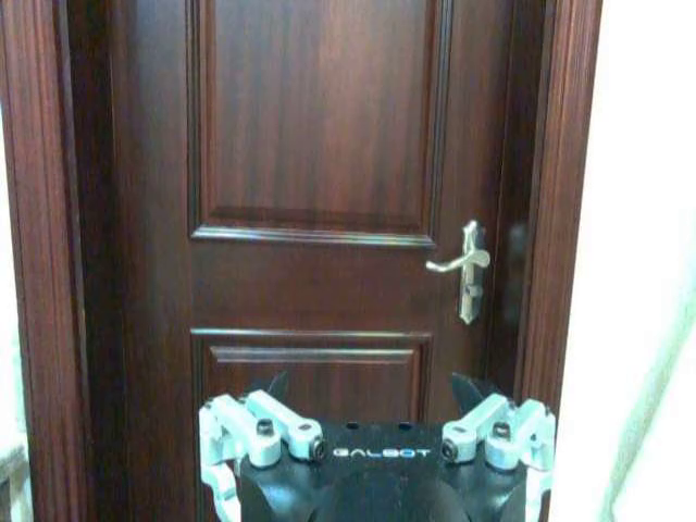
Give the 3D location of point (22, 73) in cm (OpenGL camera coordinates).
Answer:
(-42.3, 18.4, -44.8)

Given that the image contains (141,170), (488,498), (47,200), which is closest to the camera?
(488,498)

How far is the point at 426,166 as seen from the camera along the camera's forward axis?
633 mm

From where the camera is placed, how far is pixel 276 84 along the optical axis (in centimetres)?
59.0

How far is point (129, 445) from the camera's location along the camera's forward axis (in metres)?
0.63

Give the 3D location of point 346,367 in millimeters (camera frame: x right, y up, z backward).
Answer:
(-14, -141, -661)

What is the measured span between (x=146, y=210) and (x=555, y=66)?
669 mm

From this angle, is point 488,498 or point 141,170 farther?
point 141,170

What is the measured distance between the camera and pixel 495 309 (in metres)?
0.65

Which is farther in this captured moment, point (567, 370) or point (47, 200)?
point (567, 370)

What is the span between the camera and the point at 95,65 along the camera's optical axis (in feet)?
1.69

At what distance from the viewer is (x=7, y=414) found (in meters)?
0.51

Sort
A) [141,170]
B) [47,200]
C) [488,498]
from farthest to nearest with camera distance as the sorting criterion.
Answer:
[141,170] > [47,200] > [488,498]

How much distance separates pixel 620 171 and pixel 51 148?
0.84 m

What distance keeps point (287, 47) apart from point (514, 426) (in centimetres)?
57.9

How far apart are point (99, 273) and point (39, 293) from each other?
2.82 inches

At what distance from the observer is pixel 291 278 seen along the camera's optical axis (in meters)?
0.63

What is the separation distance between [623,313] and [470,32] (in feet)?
1.47

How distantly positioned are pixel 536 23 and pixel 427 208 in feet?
0.90

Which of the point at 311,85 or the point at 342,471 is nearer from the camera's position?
the point at 342,471

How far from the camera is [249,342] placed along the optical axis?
2.081 feet

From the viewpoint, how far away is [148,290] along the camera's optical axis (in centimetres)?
60.1

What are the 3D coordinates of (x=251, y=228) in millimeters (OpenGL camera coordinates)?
(-177, 48, -612)
